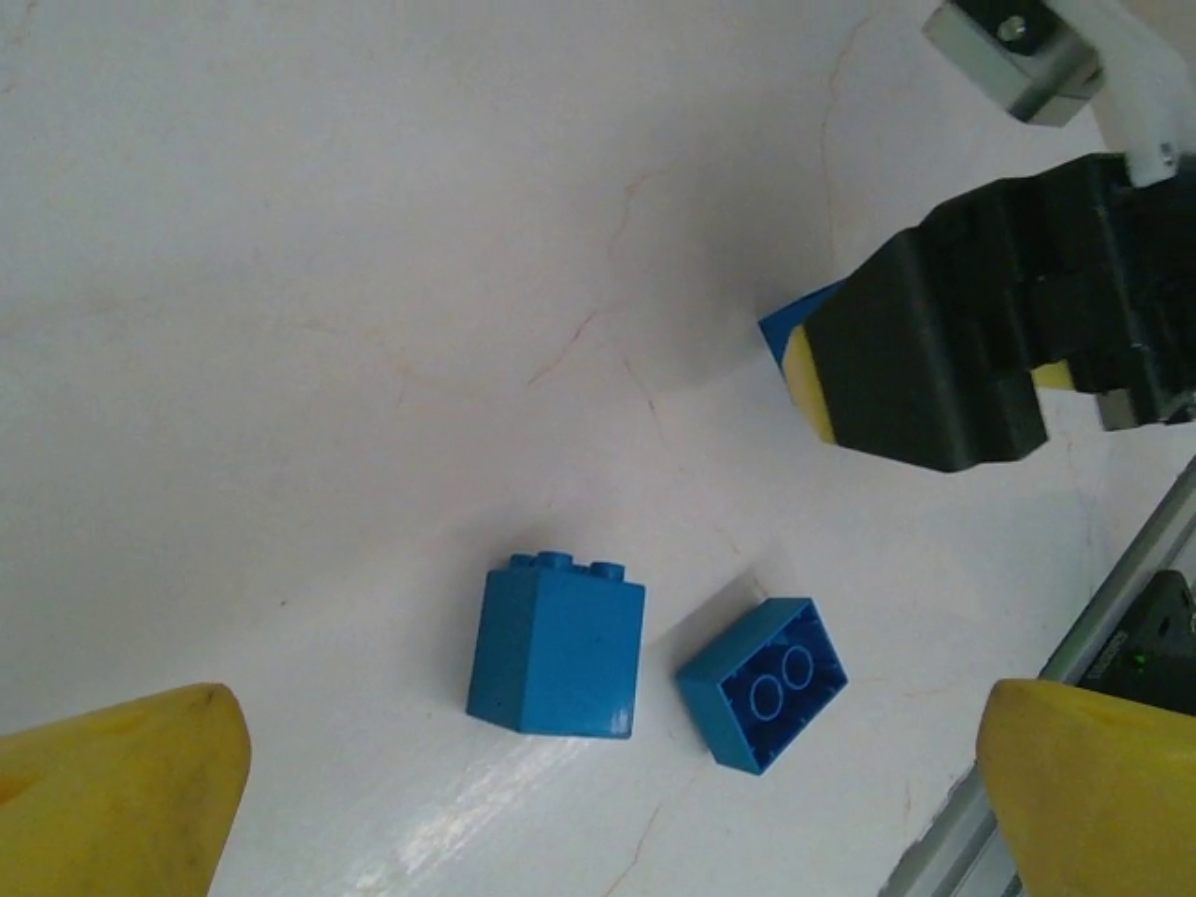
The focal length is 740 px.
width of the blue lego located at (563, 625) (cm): 4
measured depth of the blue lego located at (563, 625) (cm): 18
